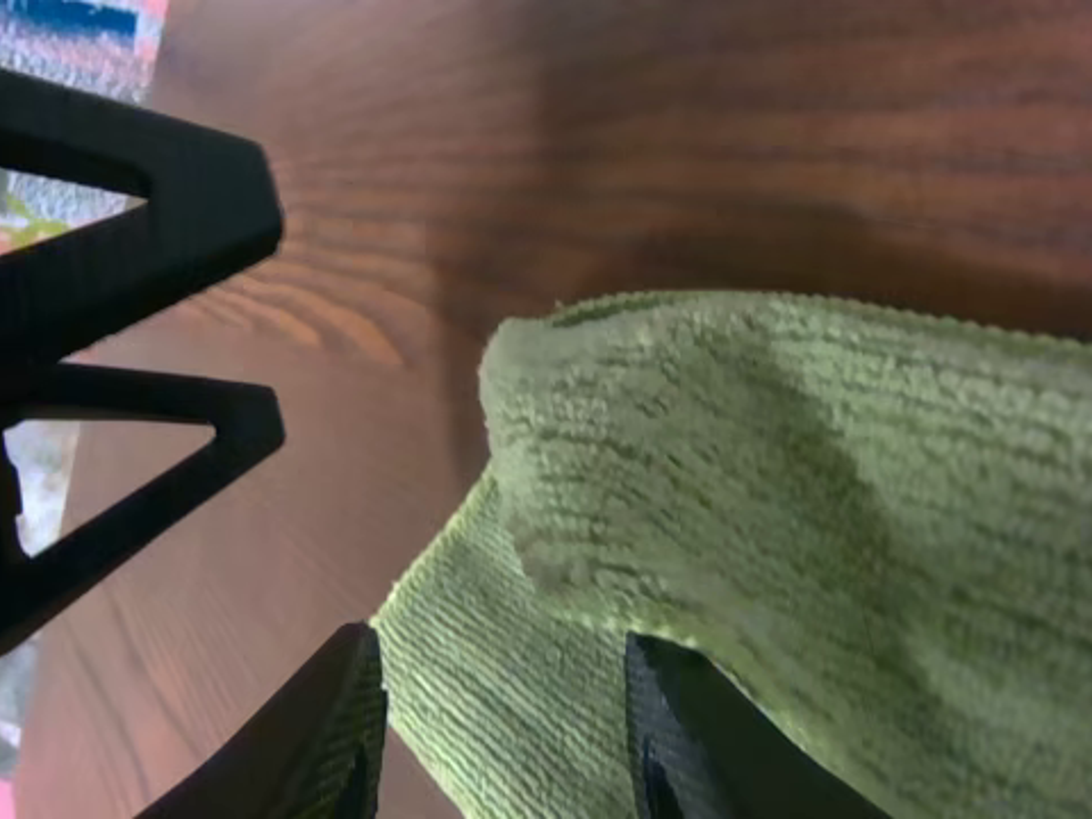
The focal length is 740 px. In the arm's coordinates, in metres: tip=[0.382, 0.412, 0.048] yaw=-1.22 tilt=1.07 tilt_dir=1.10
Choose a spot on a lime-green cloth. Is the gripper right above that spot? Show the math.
Lime-green cloth: pixel (886, 499)
Going straight down, the gripper lands at: (739, 661)
Gap right in the image ≈ 0.035 m
Gap up in the image ≈ 0.023 m
Image right, in the arm's axes = (cos(yaw), sin(yaw)) = (cos(-1.22), sin(-1.22)) = (0.344, -0.939)
Image up, in the arm's axes = (-sin(yaw), cos(yaw)) = (0.939, 0.344)
Move = gap right * image right + gap up * image up = 0.035 * (0.344, -0.939) + 0.023 * (0.939, 0.344) = (0.034, -0.025) m
Goal = tip + move = (0.382, 0.412) + (0.034, -0.025) = (0.416, 0.387) m
Distance to move = sqrt(0.034^2 + (-0.025)^2) = 0.042 m
Lined up (within 0.02 m)? 0.042 >= 0.02, so no
